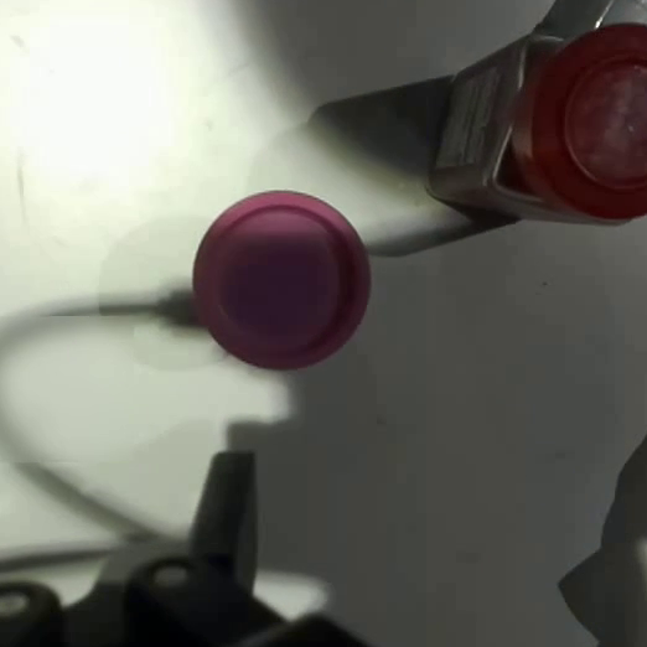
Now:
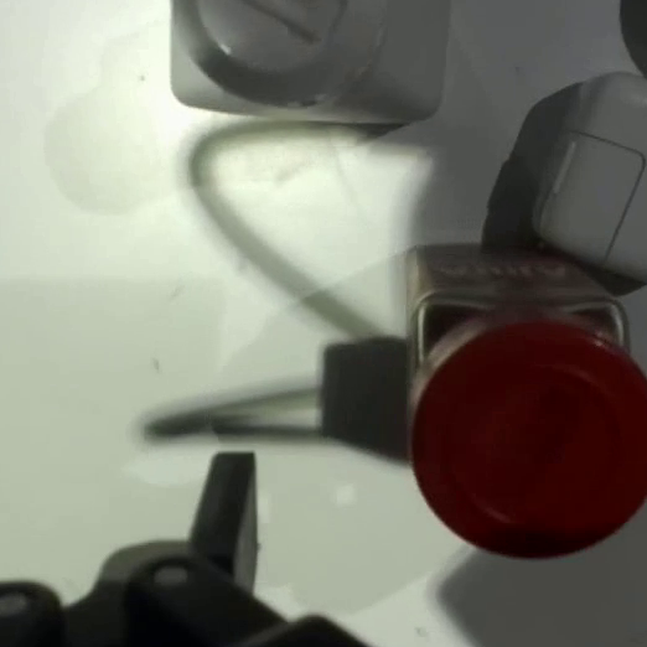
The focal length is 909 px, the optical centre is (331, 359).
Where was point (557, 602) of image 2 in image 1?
[502, 414]
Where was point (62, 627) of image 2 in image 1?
on the gripper
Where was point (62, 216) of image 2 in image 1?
out of view
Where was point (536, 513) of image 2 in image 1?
[616, 176]
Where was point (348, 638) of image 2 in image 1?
on the gripper
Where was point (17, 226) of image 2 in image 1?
out of view
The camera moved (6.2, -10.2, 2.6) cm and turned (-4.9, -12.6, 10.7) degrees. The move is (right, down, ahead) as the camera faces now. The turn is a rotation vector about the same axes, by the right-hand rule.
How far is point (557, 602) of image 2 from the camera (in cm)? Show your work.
Match in image 1: (502, 414)
Lens distortion: small
Corrected for the turn = (502, 414) rotated by (4.9, 12.6, -10.7) degrees = (721, 283)
Shift in y = 283 - 602 = -319 px
Pixels from centre = 283 - 359 = -76 px
Depth = (focal length * move down - pixels from centre * move ahead) / shift = (909 * (-10.2) - (-76) * 2.6) / (-319) = (-9271.8 - (-197.6)) / (-319) = -9074.2 / (-319) = 28.4 cm
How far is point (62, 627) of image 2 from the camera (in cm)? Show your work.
Match in image 1: it moves with the camera, so can't triangulate
Estimated depth: about 10.8 cm
